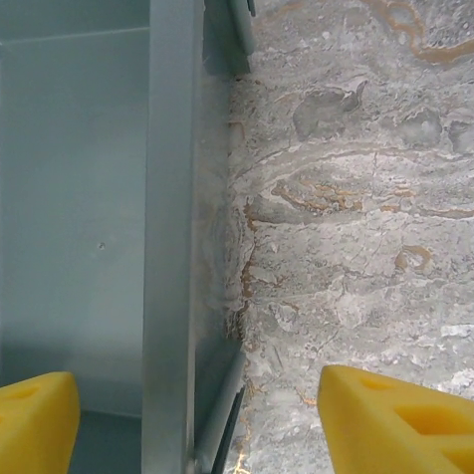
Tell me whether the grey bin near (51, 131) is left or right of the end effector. Left
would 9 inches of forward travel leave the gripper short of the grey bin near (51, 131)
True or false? False
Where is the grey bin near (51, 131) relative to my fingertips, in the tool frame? Left: 3.0 inches, up: 1.4 inches, forward: 5.6 inches
